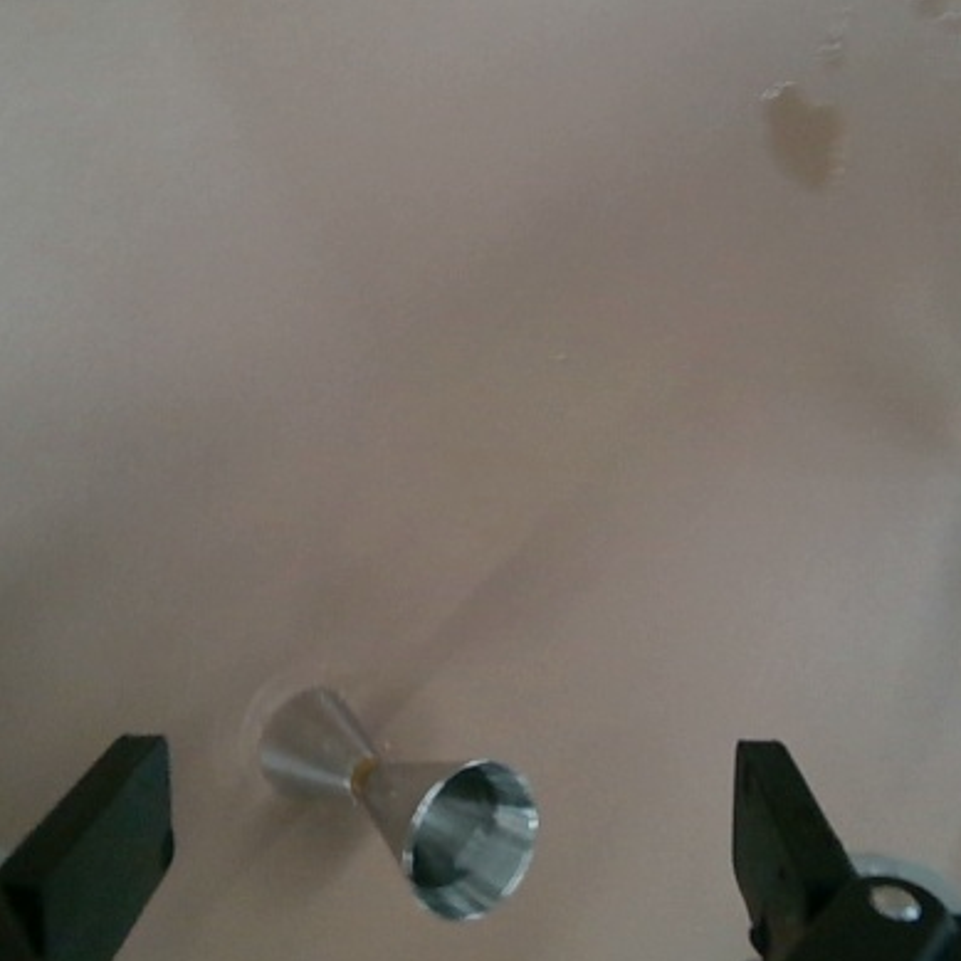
how far ahead of the gripper tips is the small silvery hourglass jigger along its axis
Report lengths in inches. Answer in JSON.
=> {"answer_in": 6.6}
For the next grasp on the small silvery hourglass jigger, shift left or shift right? Answer in JSON.
=> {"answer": "left"}
End effector frame, image vertical: up or down toward the small silvery hourglass jigger? Answer in JSON.
=> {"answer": "down"}
